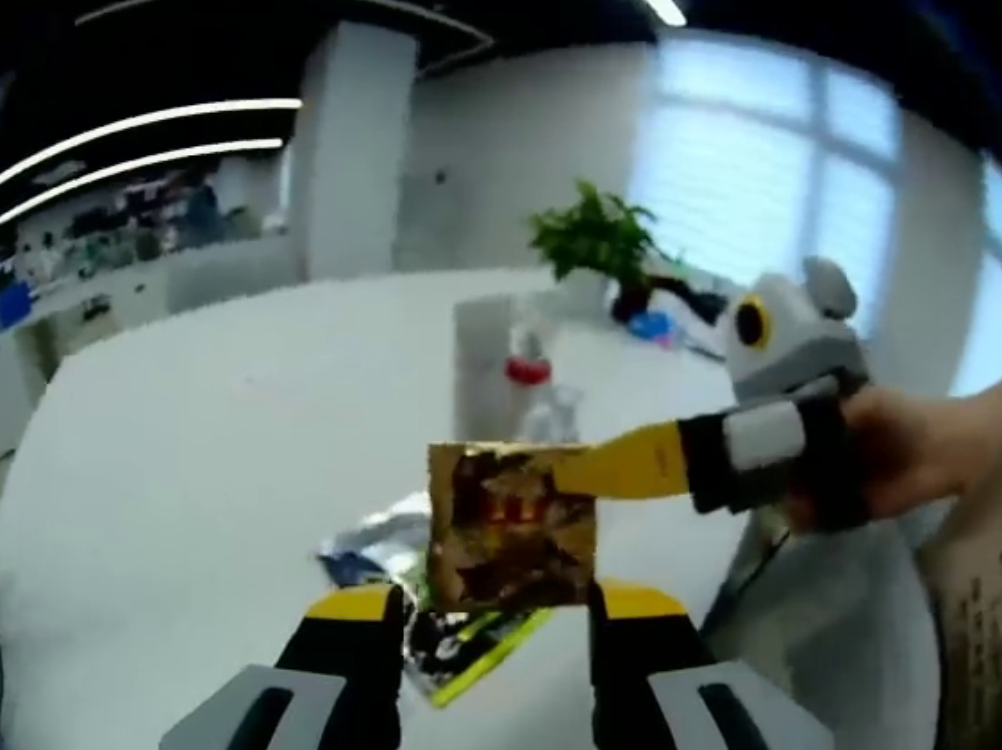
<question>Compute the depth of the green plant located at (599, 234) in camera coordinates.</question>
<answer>0.873 m.</answer>
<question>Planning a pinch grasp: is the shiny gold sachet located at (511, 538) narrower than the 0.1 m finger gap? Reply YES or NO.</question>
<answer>YES</answer>
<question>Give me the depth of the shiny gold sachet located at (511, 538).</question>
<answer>I'd estimate 0.132 m.</answer>
